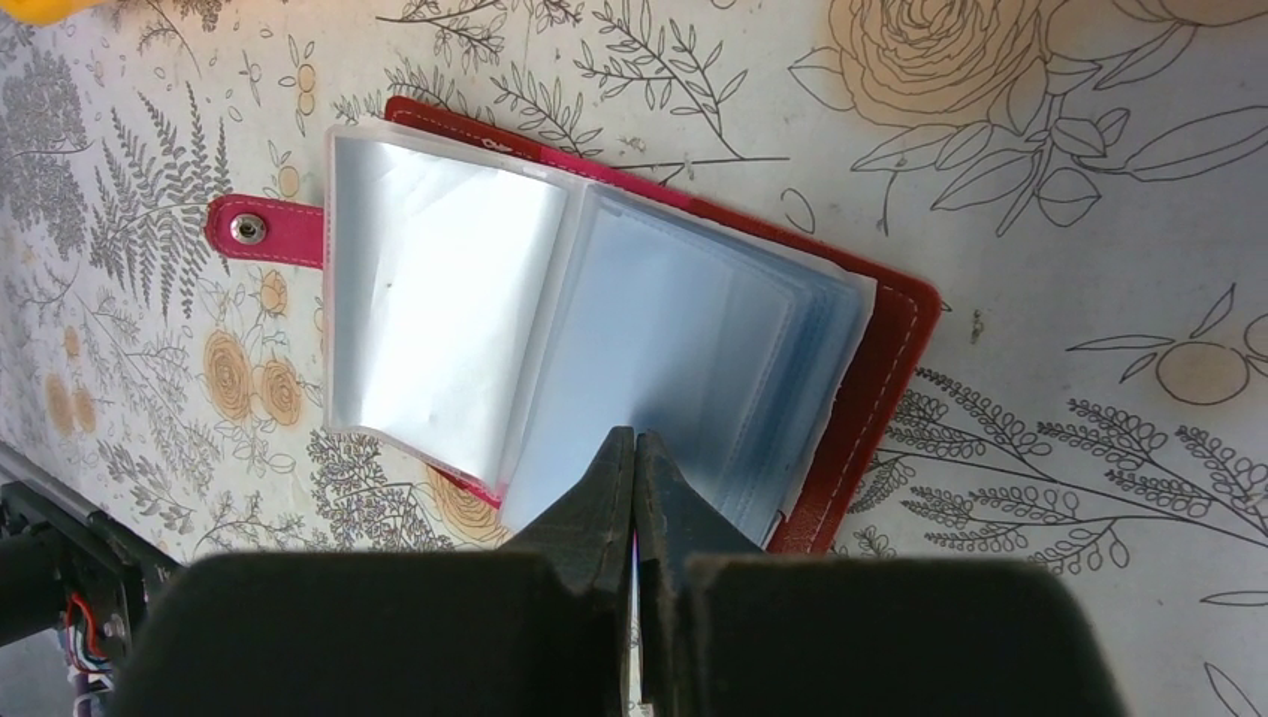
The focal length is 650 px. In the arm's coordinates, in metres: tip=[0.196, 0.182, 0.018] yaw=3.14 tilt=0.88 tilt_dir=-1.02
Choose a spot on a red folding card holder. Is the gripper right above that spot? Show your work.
Red folding card holder: at (905, 312)
Going straight down, the gripper lands at: (668, 431)
Offset right in the image ≈ 0.054 m
Offset up in the image ≈ 0.032 m
Image right, in the arm's axes = (cos(yaw), sin(yaw)) = (cos(3.14), sin(3.14)) = (-1.000, 0.002)
Image up, in the arm's axes = (-sin(yaw), cos(yaw)) = (-0.002, -1.000)
Move = offset right * image right + offset up * image up = 0.054 * (-1.000, 0.002) + 0.032 * (-0.002, -1.000) = (-0.054, -0.032) m
Target = tip + move = (0.196, 0.182) + (-0.054, -0.032) = (0.142, 0.150) m
Distance to move = sqrt((-0.054)^2 + (-0.032)^2) = 0.063 m
Lined up (within 0.02 m)? 0.063 >= 0.02, so no
